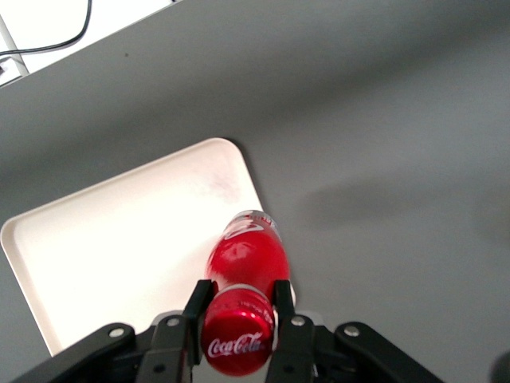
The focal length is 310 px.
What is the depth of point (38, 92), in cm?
41.1
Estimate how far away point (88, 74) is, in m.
0.405
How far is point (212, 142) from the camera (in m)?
0.403
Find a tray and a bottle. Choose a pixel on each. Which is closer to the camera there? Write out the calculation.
Tray: at (115, 251), depth ~ 42.6 cm
Bottle: at (247, 261), depth ~ 14.6 cm
Compare the depths: 14.6 < 42.6
Closer to the camera: bottle
